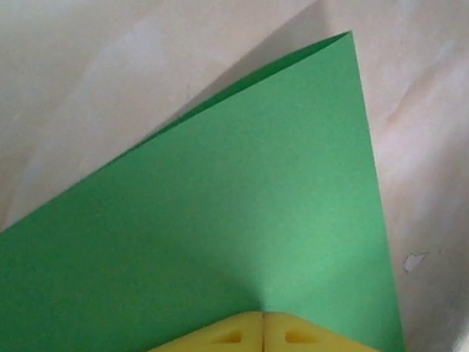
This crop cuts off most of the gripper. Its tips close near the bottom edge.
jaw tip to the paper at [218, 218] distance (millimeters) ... 29
